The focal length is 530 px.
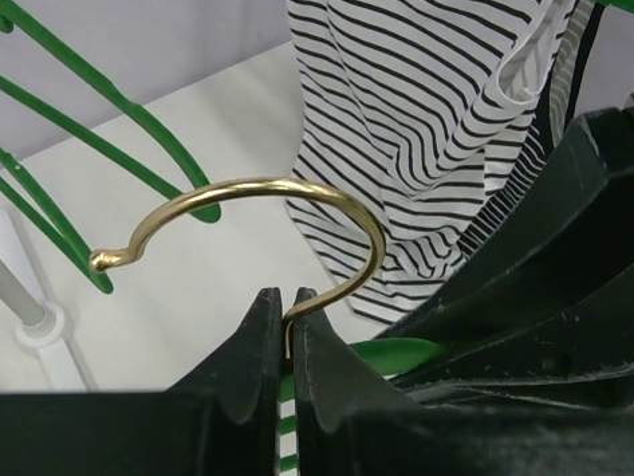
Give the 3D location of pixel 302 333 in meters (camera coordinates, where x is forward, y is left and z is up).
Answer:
(0.108, 0.003, -0.019)

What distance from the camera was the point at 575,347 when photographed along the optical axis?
140 mm

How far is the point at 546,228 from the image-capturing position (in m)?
0.144

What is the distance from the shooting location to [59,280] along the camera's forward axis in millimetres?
623

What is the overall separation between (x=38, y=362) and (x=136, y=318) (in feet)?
0.380

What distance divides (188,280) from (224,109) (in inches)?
11.50

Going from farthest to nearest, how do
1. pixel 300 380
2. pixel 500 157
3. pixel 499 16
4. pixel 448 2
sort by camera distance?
1. pixel 500 157
2. pixel 448 2
3. pixel 499 16
4. pixel 300 380

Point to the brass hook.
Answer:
[252, 185]

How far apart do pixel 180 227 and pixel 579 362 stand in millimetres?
591

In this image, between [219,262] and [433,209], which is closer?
[433,209]

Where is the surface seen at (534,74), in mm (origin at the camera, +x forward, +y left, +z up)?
(426, -173, 131)

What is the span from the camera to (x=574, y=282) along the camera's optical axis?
153 mm

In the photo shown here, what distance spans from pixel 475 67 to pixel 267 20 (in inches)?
18.50

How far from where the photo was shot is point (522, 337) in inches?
6.11

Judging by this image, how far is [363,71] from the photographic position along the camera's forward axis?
0.585 m

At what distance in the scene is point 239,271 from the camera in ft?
2.118

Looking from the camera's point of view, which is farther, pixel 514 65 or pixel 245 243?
pixel 245 243

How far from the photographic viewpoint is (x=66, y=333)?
1.882 ft
